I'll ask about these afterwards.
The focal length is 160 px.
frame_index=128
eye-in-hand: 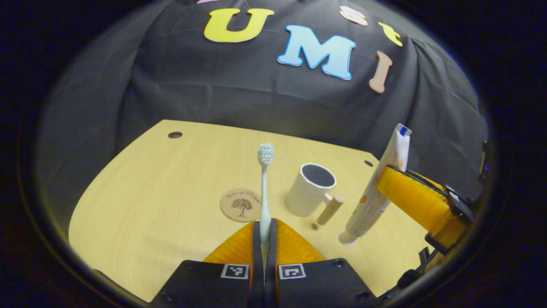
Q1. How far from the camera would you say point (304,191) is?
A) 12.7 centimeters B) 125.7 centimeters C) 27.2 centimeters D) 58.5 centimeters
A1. C) 27.2 centimeters

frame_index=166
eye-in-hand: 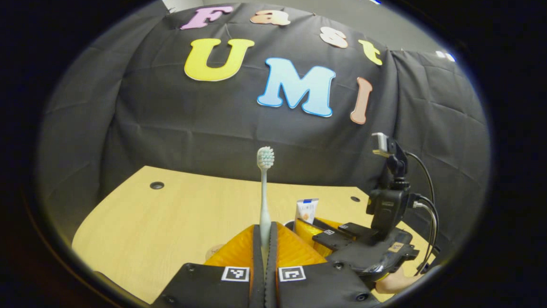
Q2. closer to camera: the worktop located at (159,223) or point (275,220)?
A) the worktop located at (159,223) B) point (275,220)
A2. A) the worktop located at (159,223)

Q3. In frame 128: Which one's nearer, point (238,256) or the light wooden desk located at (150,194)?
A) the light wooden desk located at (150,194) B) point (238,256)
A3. B) point (238,256)

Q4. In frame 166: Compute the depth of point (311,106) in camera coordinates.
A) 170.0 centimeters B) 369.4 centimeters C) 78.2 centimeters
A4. C) 78.2 centimeters

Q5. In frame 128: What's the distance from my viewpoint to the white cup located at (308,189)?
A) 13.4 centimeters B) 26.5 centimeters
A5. B) 26.5 centimeters

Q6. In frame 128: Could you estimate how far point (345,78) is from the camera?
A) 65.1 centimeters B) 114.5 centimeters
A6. A) 65.1 centimeters

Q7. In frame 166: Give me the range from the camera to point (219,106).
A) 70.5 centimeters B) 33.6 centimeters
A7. A) 70.5 centimeters

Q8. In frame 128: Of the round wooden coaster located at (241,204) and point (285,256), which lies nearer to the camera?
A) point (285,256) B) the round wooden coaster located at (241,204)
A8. A) point (285,256)

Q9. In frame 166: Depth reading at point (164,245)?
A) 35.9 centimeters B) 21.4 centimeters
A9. B) 21.4 centimeters

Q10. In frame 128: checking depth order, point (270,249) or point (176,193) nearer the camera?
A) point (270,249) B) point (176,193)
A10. A) point (270,249)

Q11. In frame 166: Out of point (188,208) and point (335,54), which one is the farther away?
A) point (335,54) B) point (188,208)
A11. A) point (335,54)

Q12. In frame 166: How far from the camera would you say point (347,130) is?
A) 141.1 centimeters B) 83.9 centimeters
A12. B) 83.9 centimeters

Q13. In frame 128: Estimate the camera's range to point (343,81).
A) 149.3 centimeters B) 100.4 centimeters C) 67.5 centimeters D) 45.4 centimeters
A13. C) 67.5 centimeters

